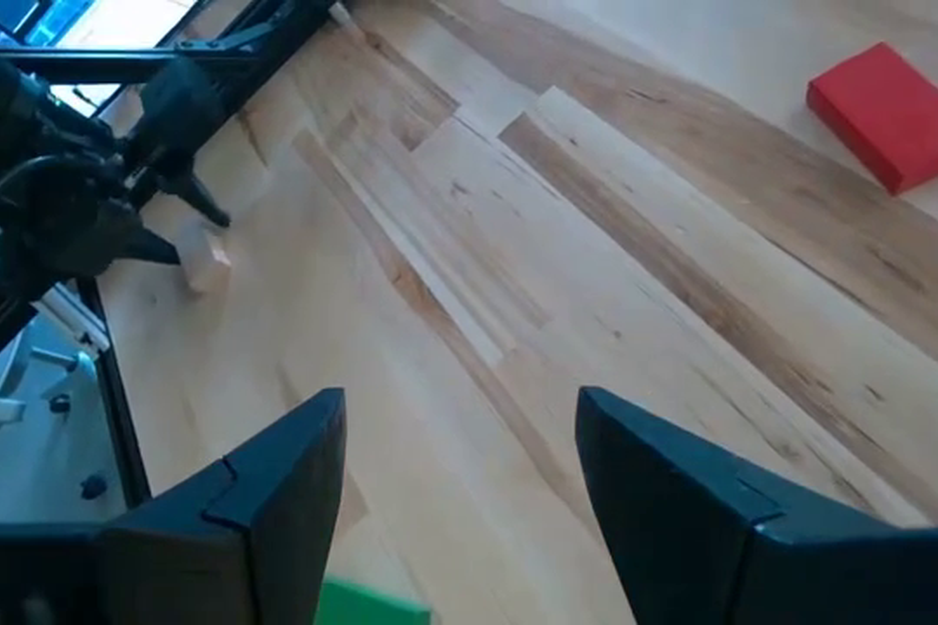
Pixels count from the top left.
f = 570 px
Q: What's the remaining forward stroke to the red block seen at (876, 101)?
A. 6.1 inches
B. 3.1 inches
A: A.
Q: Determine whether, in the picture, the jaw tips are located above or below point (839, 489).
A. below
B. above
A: B.
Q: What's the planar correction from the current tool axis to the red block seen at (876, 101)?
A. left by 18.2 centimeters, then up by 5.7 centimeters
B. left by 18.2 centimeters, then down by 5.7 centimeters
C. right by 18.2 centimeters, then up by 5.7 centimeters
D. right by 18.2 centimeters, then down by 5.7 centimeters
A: C.
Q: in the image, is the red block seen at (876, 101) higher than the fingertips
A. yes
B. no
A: A.
